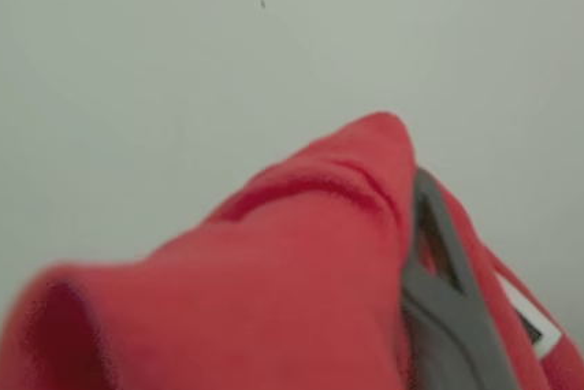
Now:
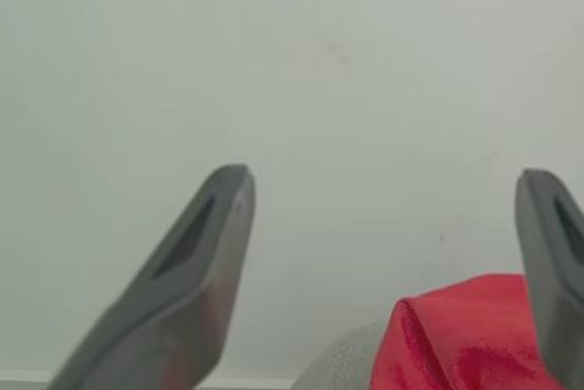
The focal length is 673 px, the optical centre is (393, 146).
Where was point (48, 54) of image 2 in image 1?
[69, 224]
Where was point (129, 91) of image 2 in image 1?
[138, 241]
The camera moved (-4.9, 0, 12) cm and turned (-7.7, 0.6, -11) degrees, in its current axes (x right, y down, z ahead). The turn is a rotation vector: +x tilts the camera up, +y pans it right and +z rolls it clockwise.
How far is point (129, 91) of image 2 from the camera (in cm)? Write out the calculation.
Match in image 1: (138, 241)
Lens distortion: small
Without the rotation = (138, 241) rotated by (7.7, -0.6, 11) degrees = (126, 100)
Disparity in y = 100 - 91 = 9 px, too small to triangulate
Depth by eye ≈ 54.7 cm
